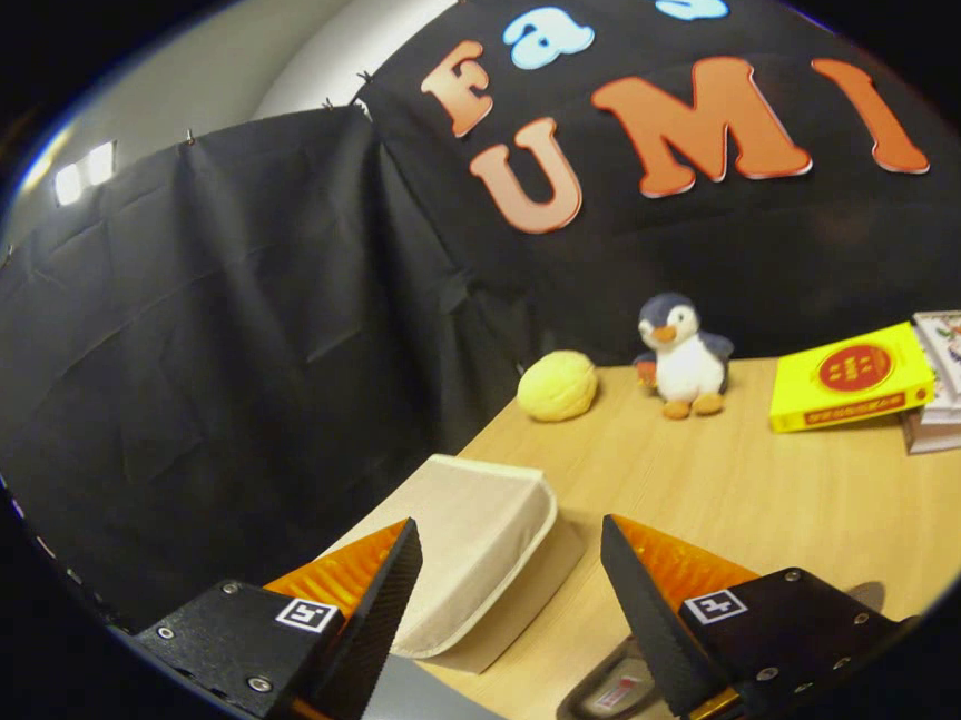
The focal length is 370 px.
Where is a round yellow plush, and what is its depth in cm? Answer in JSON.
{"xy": [561, 380], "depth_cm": 71.4}
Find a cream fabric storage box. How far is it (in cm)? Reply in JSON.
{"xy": [501, 550], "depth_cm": 29.7}
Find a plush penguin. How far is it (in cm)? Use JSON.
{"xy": [685, 363], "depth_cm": 57.9}
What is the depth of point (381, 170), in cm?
100.8
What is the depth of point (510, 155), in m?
0.78
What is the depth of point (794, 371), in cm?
47.3
